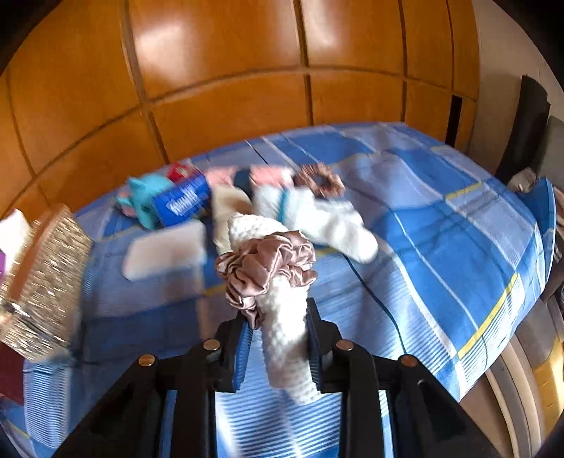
Which of the spot at pixel (103, 313) and the spot at pixel (348, 101) is at the front, depth-wise?
spot at pixel (103, 313)
Tell me which of the spot at pixel (418, 302) and the spot at pixel (416, 162) is more distant from the lens.
spot at pixel (416, 162)
ok so the spot at pixel (182, 289) and the spot at pixel (441, 334), which one is further away from the camera in this shot
spot at pixel (182, 289)
Could you estimate how far the spot at pixel (213, 278) is from the camera? Report lengths in centimetres. Round it. Number only.
19
Estimate, in the real 3D scene, the distance from the spot at pixel (103, 313) to the spot at pixel (418, 302). Report lengths in centimetres. Round it. Number only.
30
